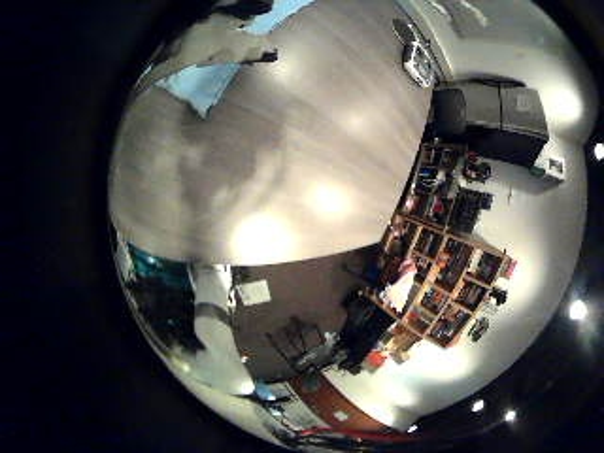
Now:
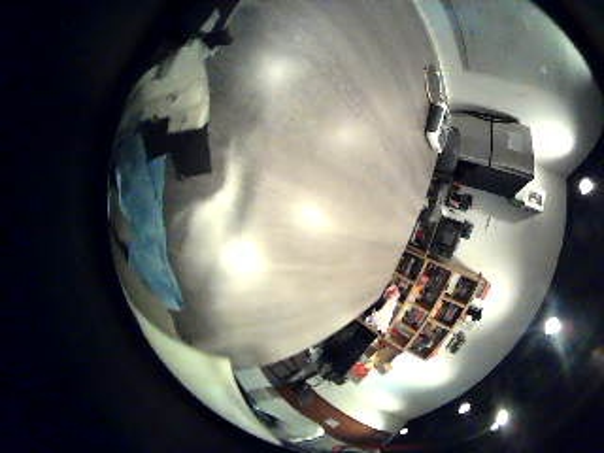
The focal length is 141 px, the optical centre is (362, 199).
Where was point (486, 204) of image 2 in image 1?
[505, 174]
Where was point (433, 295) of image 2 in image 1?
[454, 275]
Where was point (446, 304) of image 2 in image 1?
[468, 285]
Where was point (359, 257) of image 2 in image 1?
[333, 143]
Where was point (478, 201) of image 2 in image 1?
[497, 170]
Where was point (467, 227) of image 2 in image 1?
[487, 198]
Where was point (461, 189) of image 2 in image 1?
[478, 160]
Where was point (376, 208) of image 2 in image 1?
[346, 100]
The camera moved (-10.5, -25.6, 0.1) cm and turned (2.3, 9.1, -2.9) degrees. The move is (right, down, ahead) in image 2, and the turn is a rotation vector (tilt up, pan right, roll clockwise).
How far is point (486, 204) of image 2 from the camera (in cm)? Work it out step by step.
Match in image 1: (505, 174)
Lens distortion: too large to triangulate
Depth by eye ≈ 170.0 cm
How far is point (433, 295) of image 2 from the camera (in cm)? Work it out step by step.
Match in image 1: (454, 275)
Lens distortion: too large to triangulate
Depth by eye ≈ 166.2 cm
